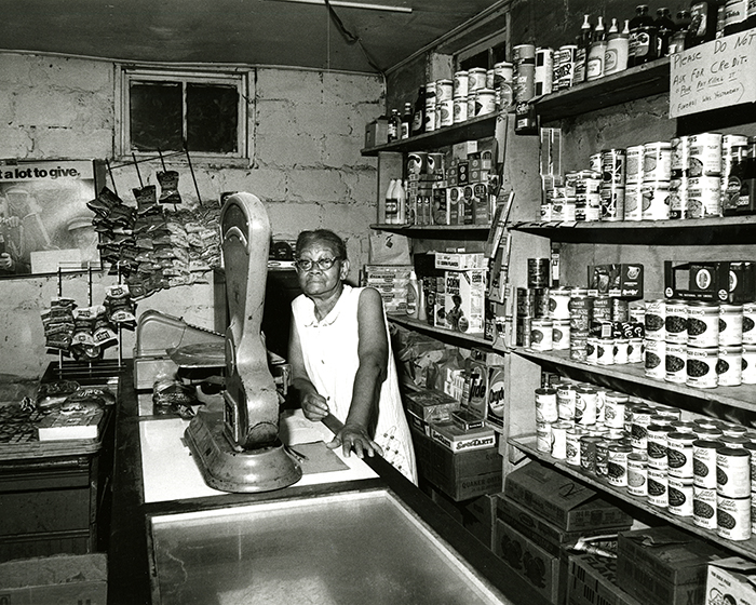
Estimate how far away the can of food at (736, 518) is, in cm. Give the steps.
Edge pixels: (733, 498), (733, 541)
Real size ≈ 13.3 cm
Size in pixels = 541 - 498 = 43 px
Focal length ≈ 710 px
Depth = focal length · real size / size in pixels = 710 · 13.3 / 43 = 219.6 cm
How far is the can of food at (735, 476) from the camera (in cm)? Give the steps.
Edge pixels: (732, 447), (733, 498)
Real size ≈ 15.7 cm
Size in pixels = √((733 - 732)² + (498 - 447)²) = 51 px
Depth = focal length · real size / size in pixels = 710 · 15.7 / 51 = 218.6 cm
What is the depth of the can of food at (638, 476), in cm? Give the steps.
Edge pixels: (637, 449), (637, 496)
Real size ≈ 17.2 cm
Size in pixels = 496 - 449 = 47 px
Depth = focal length · real size / size in pixels = 710 · 17.2 / 47 = 259.8 cm
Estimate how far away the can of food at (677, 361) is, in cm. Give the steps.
Edge pixels: (676, 343), (676, 383)
Real size ≈ 13.6 cm
Size in pixels = 383 - 343 = 40 px
Depth = focal length · real size / size in pixels = 710 · 13.6 / 40 = 241.4 cm
